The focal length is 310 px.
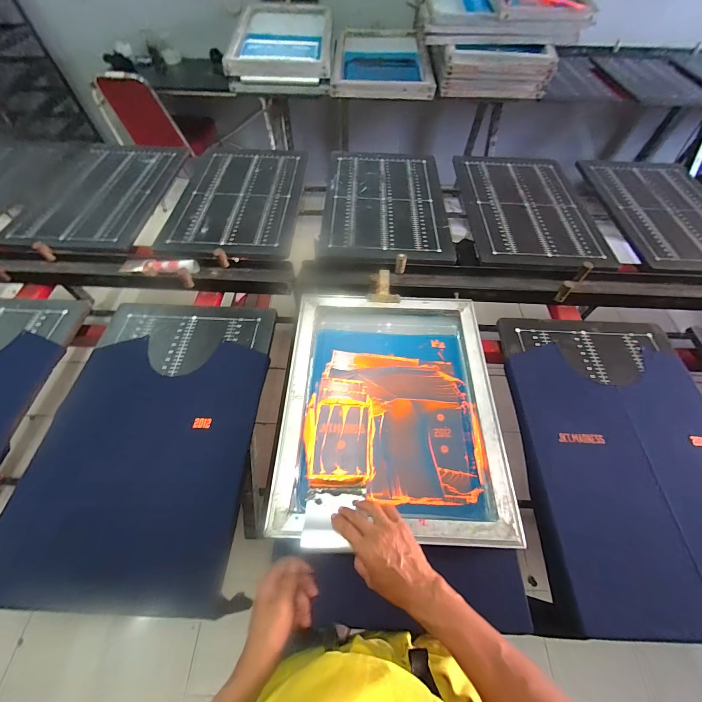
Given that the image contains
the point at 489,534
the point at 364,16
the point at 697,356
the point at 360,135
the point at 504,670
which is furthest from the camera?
the point at 360,135

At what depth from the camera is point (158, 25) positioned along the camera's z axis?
1649mm

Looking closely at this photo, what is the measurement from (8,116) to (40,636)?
2538mm

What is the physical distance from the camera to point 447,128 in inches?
80.66

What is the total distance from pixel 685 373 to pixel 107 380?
125.3 centimetres

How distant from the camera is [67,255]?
843 millimetres

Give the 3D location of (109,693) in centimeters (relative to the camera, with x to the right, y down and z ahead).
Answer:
(-83.0, 117.8, 105.4)

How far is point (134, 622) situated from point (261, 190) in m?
1.662

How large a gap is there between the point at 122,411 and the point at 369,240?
28.75 inches

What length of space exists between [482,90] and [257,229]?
1.204 meters

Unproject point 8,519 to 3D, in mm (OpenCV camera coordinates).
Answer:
(-574, 282, 514)

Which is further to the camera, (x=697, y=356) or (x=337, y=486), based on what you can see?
(x=697, y=356)

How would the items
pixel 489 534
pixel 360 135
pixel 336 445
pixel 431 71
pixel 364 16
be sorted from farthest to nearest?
pixel 360 135 → pixel 364 16 → pixel 431 71 → pixel 336 445 → pixel 489 534

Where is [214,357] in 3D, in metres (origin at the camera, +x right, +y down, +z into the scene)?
(-0.308, 0.015, 0.694)

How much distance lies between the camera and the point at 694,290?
2.635ft

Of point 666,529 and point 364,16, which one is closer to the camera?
point 666,529

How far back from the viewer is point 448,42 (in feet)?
4.025

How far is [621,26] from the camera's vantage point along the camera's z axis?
1.519 meters

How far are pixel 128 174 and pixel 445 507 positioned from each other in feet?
4.570

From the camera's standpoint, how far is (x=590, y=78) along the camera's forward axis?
1455 millimetres

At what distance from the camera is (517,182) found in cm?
105.6

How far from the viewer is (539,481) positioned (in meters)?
0.591

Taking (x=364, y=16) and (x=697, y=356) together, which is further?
(x=364, y=16)
